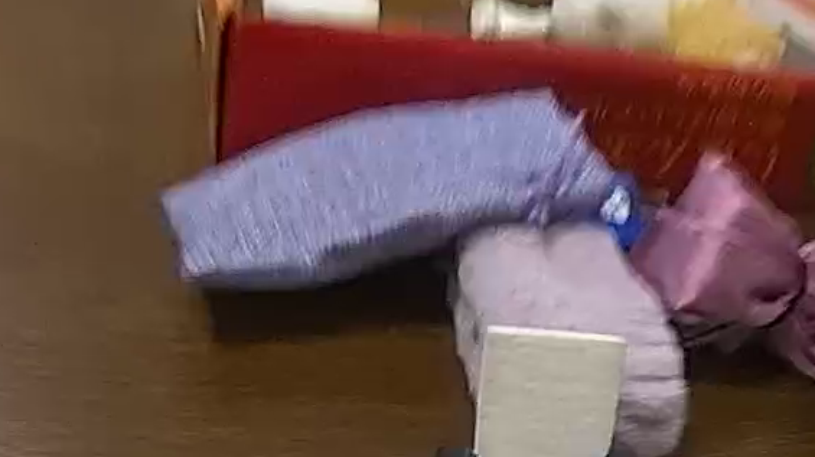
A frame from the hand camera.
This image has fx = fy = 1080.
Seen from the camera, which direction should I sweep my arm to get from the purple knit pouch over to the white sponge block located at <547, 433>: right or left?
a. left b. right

b

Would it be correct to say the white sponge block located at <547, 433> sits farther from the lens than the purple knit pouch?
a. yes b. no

b

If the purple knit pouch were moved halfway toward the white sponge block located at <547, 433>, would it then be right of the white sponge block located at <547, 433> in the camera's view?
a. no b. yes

a

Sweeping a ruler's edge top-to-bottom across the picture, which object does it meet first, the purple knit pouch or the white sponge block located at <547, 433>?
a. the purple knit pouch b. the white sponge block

a

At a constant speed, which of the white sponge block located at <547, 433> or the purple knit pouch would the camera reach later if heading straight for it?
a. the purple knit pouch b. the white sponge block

a

